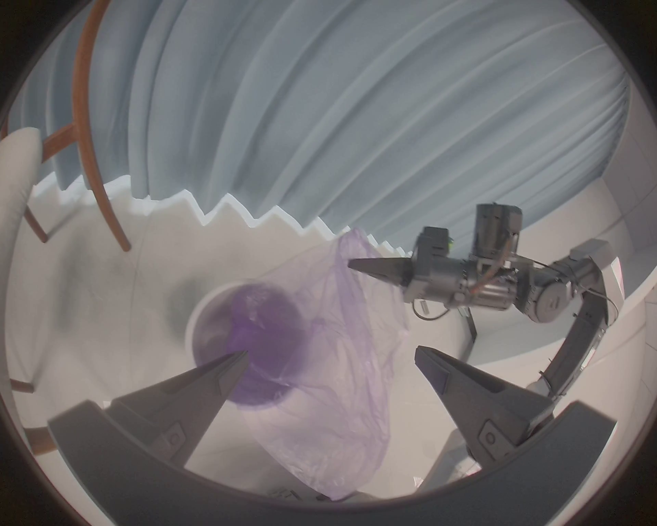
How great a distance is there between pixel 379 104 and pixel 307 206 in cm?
43.4

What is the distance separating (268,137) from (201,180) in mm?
234

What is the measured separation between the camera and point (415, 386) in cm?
82.8

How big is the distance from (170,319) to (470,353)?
2.296 meters

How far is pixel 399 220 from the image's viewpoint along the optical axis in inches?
37.95

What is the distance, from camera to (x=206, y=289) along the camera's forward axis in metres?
0.452

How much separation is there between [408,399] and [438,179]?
43.64 inches

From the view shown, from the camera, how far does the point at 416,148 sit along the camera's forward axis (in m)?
0.508

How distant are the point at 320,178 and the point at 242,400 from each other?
0.647 m

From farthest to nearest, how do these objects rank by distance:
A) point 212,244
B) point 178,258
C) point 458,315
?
point 458,315 → point 212,244 → point 178,258

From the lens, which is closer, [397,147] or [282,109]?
[282,109]

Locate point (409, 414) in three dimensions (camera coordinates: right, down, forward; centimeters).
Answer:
(44.4, 82.5, 72.3)

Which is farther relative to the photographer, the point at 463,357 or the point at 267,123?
the point at 463,357

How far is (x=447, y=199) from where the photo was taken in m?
0.794

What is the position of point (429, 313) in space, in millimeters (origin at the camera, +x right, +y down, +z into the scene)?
(799, 399, 1253)

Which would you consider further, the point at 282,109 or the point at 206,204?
the point at 206,204

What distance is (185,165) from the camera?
404 mm

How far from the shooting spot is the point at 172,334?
34.4 cm

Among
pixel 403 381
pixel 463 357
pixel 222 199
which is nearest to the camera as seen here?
pixel 222 199

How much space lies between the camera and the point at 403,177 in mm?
590

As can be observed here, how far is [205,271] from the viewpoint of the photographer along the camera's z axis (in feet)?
1.540

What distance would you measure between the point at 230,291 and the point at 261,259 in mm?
315

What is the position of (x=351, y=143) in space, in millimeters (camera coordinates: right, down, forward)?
(71, -371, 480)
